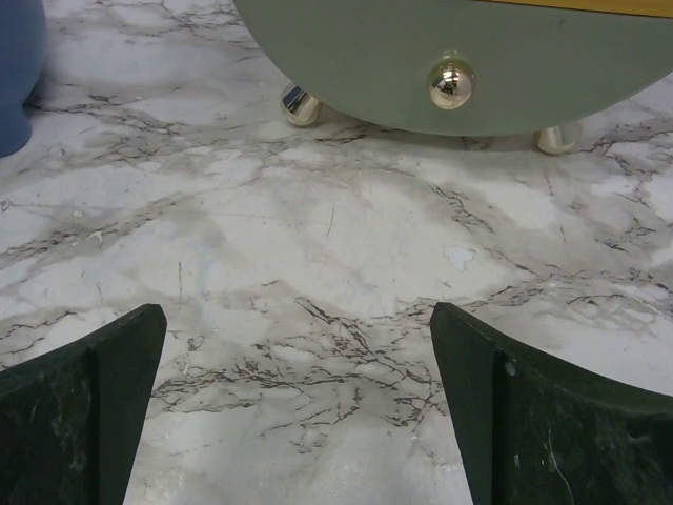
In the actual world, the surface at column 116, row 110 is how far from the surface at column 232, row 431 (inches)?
8.3 in
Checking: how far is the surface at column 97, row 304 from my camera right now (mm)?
210 mm
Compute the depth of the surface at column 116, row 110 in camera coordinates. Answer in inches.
11.0 in
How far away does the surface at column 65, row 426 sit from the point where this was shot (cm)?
8.8 cm
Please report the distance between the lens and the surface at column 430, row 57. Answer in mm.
217 mm
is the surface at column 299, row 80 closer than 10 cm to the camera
no
